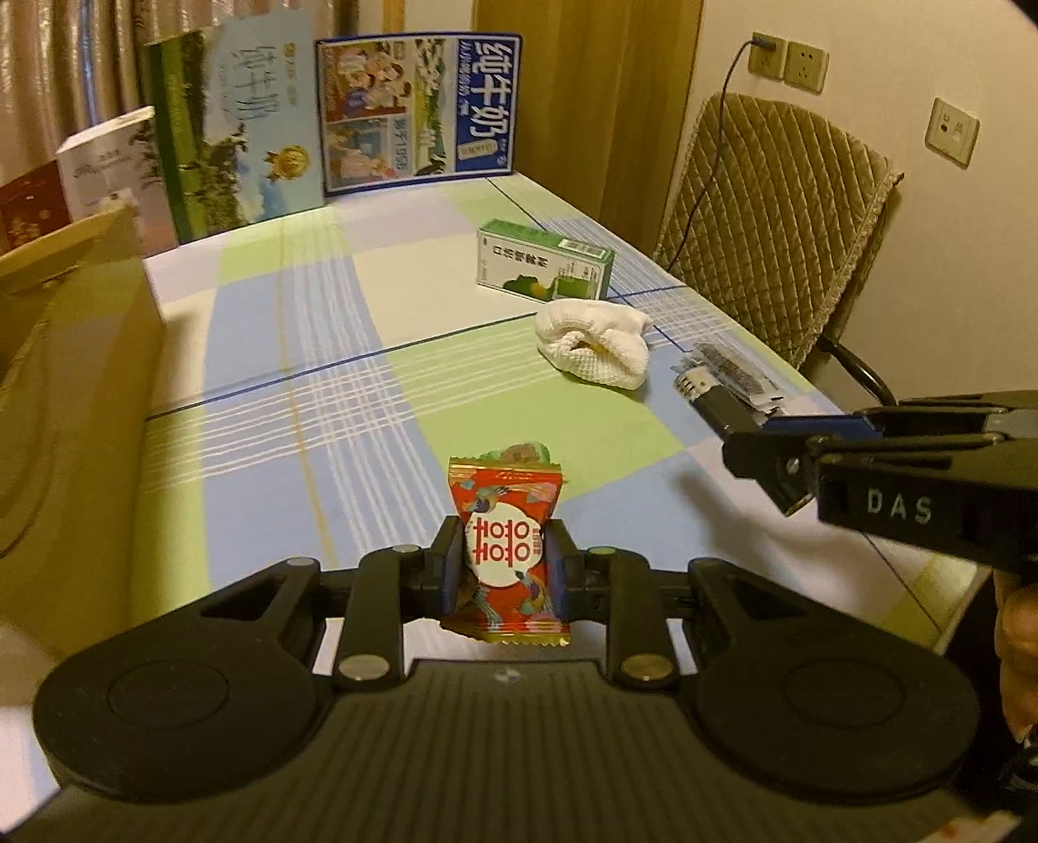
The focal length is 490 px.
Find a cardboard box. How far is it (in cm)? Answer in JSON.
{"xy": [538, 264], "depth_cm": 39.6}
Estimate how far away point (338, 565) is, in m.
0.230
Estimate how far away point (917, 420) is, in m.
0.140
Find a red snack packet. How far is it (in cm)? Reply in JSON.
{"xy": [506, 502], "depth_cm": 15.6}
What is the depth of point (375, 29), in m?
0.921
